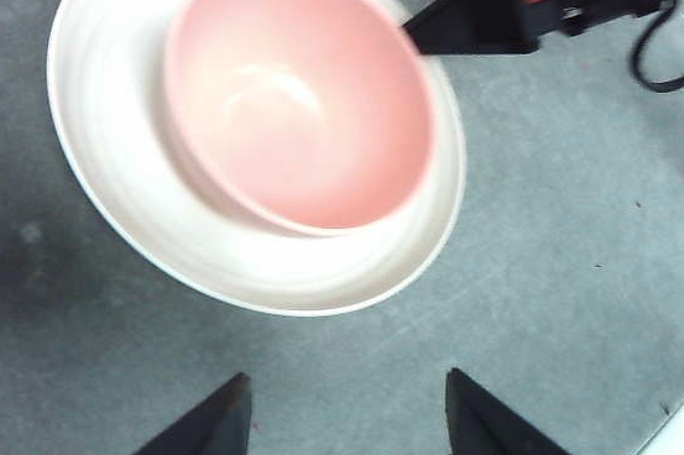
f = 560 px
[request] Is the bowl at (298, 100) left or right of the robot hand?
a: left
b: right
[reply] a
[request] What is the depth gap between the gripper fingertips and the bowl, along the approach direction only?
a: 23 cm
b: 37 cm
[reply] a
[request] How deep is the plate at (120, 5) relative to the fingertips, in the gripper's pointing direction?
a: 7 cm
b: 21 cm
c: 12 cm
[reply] b
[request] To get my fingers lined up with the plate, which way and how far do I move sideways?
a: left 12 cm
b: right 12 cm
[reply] a
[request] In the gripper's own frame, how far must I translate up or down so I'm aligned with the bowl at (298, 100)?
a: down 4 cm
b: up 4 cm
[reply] b
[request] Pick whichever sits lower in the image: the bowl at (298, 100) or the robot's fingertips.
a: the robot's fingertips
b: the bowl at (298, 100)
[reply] a
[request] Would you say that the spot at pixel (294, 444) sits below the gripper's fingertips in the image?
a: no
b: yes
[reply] b
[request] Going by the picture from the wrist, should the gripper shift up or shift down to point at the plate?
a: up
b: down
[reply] a
